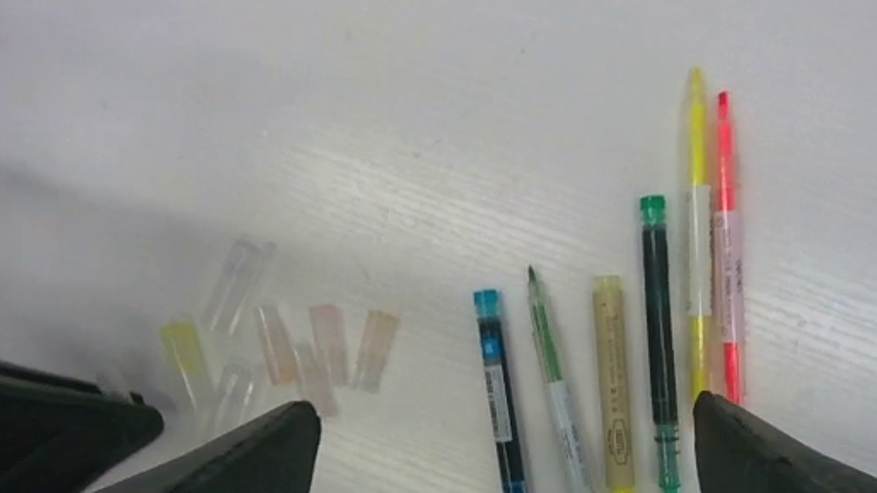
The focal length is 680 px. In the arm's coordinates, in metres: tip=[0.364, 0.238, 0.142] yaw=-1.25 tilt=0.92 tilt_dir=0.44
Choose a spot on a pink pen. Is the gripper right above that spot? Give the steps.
Pink pen: at (725, 219)
Where the gripper would land: (561, 386)
Gap right in the image ≈ 0.063 m
Gap up in the image ≈ 0.061 m
Image right, in the arm's axes = (cos(yaw), sin(yaw)) = (cos(-1.25), sin(-1.25)) = (0.315, -0.949)
Image up, in the arm's axes = (-sin(yaw), cos(yaw)) = (0.949, 0.315)
Move = gap right × image right + gap up × image up = 0.063 × (0.315, -0.949) + 0.061 × (0.949, 0.315) = (0.078, -0.041) m
New position = tip + move = (0.364, 0.238) + (0.078, -0.041) = (0.442, 0.197) m
Distance to move = √(0.078² + (-0.041)²) = 0.088 m
Lined up (within 0.02 m)? 0.088 ≥ 0.02, so no
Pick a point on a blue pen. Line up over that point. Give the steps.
Blue pen: at (487, 304)
Where the gripper would land: (561, 386)
Gap right in the image ≈ -0.027 m
Gap up in the image ≈ 0.032 m
Image right, in the arm's axes = (cos(yaw), sin(yaw)) = (cos(-1.25), sin(-1.25)) = (0.315, -0.949)
Image up, in the arm's axes = (-sin(yaw), cos(yaw)) = (0.949, 0.315)
Move = gap right × image right + gap up × image up = -0.027 × (0.315, -0.949) + 0.032 × (0.949, 0.315) = (0.022, 0.036) m
New position = tip + move = (0.364, 0.238) + (0.022, 0.036) = (0.386, 0.274) m
Distance to move = √(0.022² + 0.036²) = 0.042 m
Lined up to begin with (within 0.02 m)? 0.042 ≥ 0.02, so no
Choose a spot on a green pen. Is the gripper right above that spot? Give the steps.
Green pen: at (563, 415)
Where the gripper would land: (561, 386)
Gap right in the image ≈ 0.001 m
Gap up in the image ≈ -0.011 m
Image right, in the arm's axes = (cos(yaw), sin(yaw)) = (cos(-1.25), sin(-1.25)) = (0.315, -0.949)
Image up, in the arm's axes = (-sin(yaw), cos(yaw)) = (0.949, 0.315)
Move = gap right × image right + gap up × image up = 0.001 × (0.315, -0.949) + (-0.011) × (0.949, 0.315) = (-0.010, -0.004) m
New position = tip + move = (0.364, 0.238) + (-0.010, -0.004) = (0.354, 0.234) m
Distance to move = √((-0.010)² + (-0.004)²) = 0.011 m
Lined up (within 0.02 m)? 0.011 < 0.02, so yes
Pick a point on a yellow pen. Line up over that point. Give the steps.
Yellow pen: at (700, 195)
Where the gripper would land: (561, 386)
Gap right in the image ≈ 0.053 m
Gap up in the image ≈ 0.071 m
Image right, in the arm's axes = (cos(yaw), sin(yaw)) = (cos(-1.25), sin(-1.25)) = (0.315, -0.949)
Image up, in the arm's axes = (-sin(yaw), cos(yaw)) = (0.949, 0.315)
Move = gap right × image right + gap up × image up = 0.053 × (0.315, -0.949) + 0.071 × (0.949, 0.315) = (0.084, -0.028) m
New position = tip + move = (0.364, 0.238) + (0.084, -0.028) = (0.448, 0.210) m
Distance to move = √(0.084² + (-0.028)²) = 0.089 m
Lined up to begin with (within 0.02 m)? 0.089 ≥ 0.02, so no
